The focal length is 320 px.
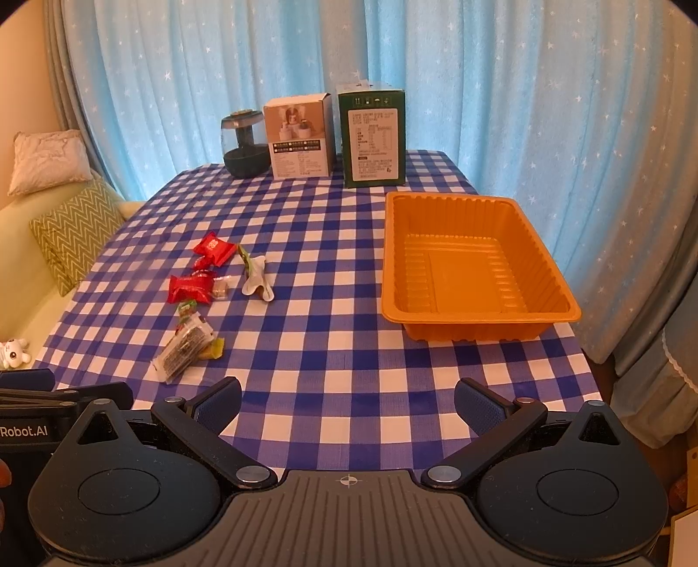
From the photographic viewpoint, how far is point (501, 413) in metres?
0.091

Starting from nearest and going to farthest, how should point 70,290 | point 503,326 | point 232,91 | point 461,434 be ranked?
point 461,434 → point 503,326 → point 232,91 → point 70,290

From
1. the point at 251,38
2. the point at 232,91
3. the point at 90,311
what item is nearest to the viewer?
the point at 90,311

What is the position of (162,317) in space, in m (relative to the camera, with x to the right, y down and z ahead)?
(-0.264, 0.022, 0.413)

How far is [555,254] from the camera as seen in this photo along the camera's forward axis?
95.4cm

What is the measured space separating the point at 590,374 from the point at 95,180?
173.1 cm

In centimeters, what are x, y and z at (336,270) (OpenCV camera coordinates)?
(-1.6, -4.4, 46.1)

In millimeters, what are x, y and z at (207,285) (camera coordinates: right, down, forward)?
(-197, -23, 432)

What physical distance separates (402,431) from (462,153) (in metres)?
0.860

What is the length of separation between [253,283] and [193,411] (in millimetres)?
347

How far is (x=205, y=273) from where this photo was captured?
456 mm

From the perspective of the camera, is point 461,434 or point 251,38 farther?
point 251,38

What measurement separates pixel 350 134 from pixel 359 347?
428 mm

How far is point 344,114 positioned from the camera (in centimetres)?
54.3

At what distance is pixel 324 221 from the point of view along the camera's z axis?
55.9 centimetres

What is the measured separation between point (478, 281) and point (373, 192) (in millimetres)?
306

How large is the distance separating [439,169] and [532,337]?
1.690 feet

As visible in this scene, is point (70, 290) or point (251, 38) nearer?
point (251, 38)

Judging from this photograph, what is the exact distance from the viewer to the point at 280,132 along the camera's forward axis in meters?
0.646

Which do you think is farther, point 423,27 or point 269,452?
point 423,27

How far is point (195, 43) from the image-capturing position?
74.9 centimetres

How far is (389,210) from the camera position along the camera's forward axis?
44.9 centimetres

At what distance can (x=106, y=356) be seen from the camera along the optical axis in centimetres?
36.1
